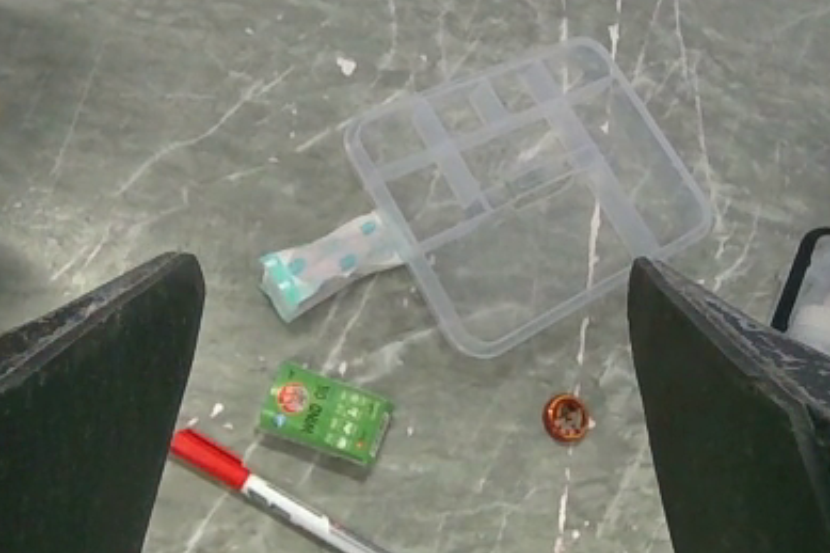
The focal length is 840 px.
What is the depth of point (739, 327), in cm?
10.8
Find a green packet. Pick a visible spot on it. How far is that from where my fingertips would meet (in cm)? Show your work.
Where the fingertips would meet: pixel (452, 283), depth: about 14.9 cm
Green packet: pixel (323, 413), depth: about 41.0 cm
Ahead = object depth - fingertip depth = 41.0 - 14.9 = 26.1 cm
Right of the fingertips: about -6.1 cm
Down from the fingertips: about 9.7 cm
Distance = sqrt(ahead^2 + right^2 + down^2) = sqrt(26.1^2 + (-6.1)^2 + 9.7^2) = 28.5 cm
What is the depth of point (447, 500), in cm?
43.2
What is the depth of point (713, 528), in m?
0.105
